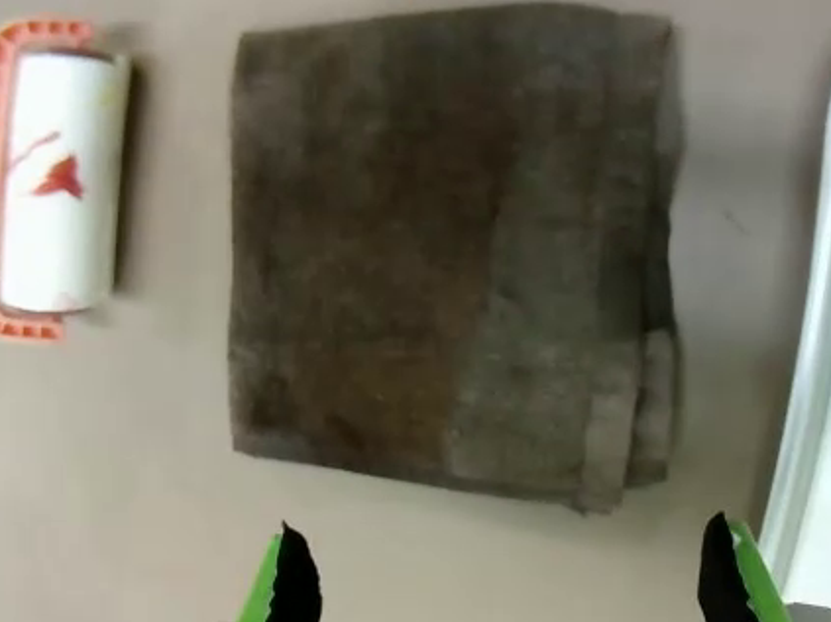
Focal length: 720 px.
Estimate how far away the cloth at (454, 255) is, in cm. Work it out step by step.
Real size ≈ 16.4 cm
Edge pixels: (453, 486), (457, 9)
Size in pixels = √((457 - 453)² + (486 - 9)²) = 477 px
Distance = focal length × real size / size in pixels = 720 × 16.4 / 477 = 24.8 cm
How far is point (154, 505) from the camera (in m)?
0.313
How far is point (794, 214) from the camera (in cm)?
21.0
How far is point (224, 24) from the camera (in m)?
0.266
